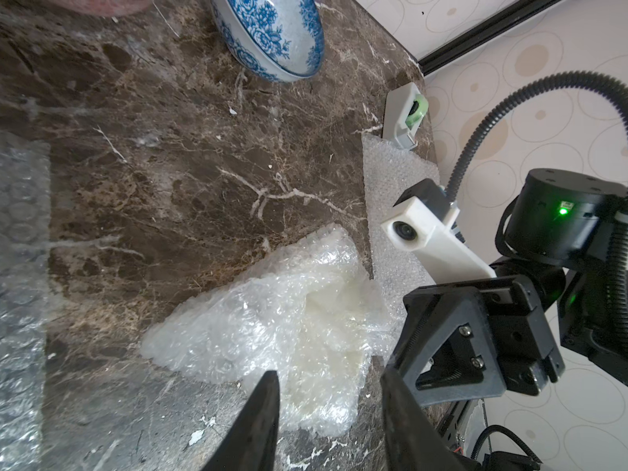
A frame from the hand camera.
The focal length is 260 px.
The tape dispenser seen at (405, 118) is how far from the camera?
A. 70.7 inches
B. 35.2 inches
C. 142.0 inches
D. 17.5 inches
D. 17.5 inches
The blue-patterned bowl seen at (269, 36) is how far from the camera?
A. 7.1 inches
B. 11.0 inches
B. 11.0 inches
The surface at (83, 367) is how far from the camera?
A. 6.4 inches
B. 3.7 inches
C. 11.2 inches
A. 6.4 inches
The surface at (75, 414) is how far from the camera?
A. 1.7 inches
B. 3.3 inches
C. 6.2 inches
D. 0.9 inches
C. 6.2 inches
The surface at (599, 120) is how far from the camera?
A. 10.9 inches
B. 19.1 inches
B. 19.1 inches
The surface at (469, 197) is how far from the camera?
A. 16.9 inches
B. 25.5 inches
B. 25.5 inches
